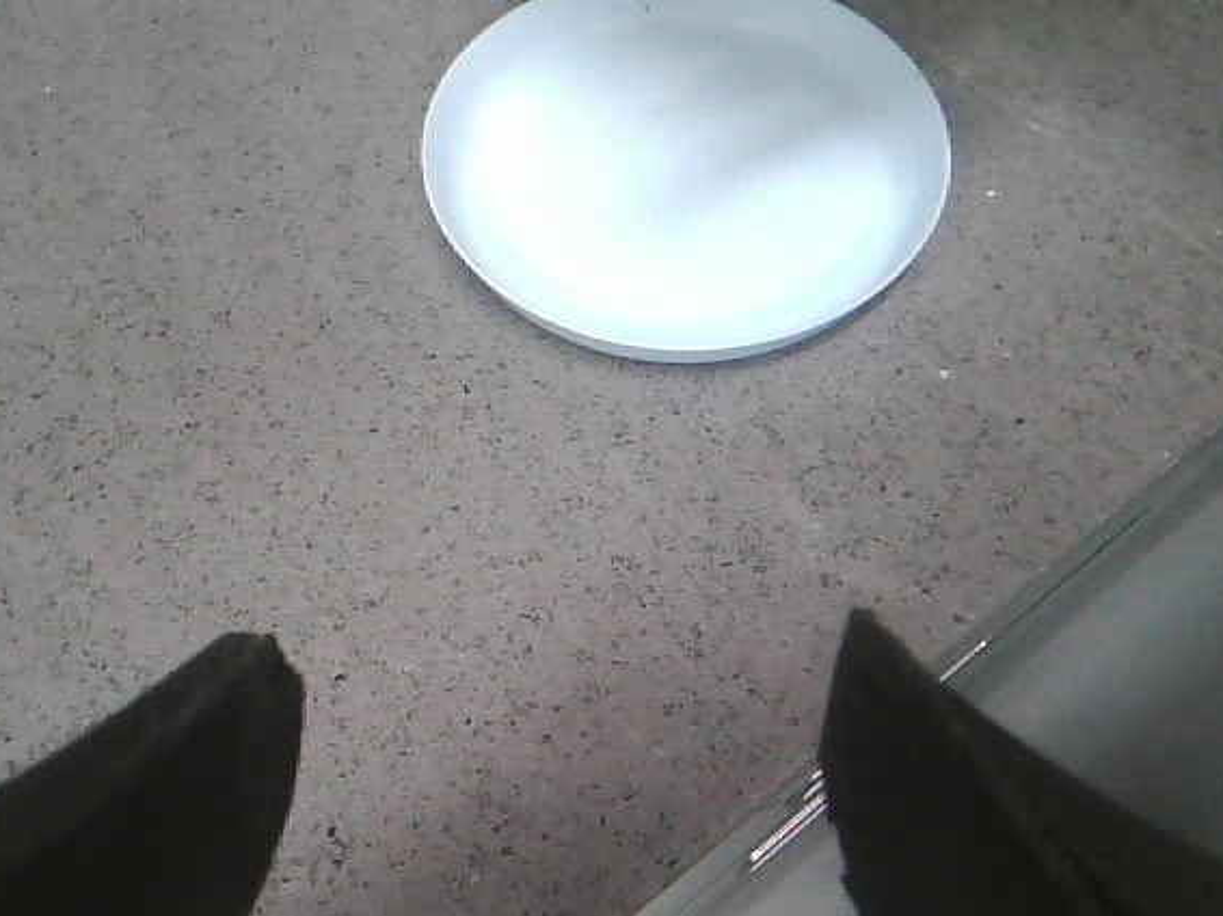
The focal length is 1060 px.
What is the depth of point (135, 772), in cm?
8.2
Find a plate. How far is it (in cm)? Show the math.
Pixel: (686, 182)
Edge pixels: (426, 181), (947, 181)
Span in the image = 947 - 426 = 521 px
Actual span ≈ 17.8 cm
Depth = focal length × actual span / span in the image = 1060 × 17.8 / 521 = 36.2 cm
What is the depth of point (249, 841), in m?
0.10
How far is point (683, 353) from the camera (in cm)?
33.3
